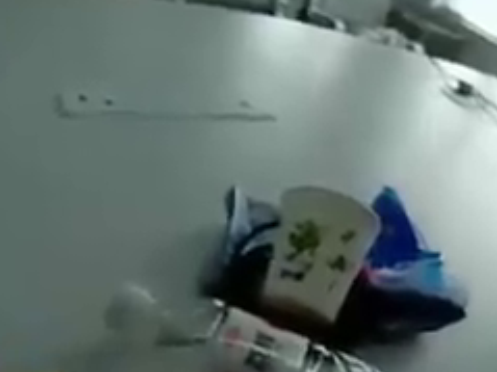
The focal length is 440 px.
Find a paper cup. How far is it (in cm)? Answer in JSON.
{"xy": [331, 229], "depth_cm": 29.4}
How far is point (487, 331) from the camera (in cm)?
39.4
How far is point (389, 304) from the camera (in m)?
0.328
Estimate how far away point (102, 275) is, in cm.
28.8
